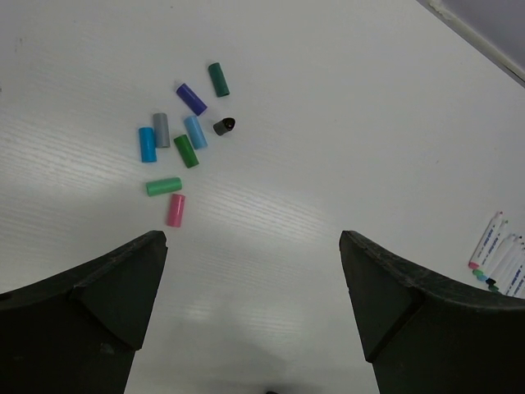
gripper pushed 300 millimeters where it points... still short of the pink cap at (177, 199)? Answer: no
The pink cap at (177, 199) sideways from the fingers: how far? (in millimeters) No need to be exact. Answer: left by 74 millimeters
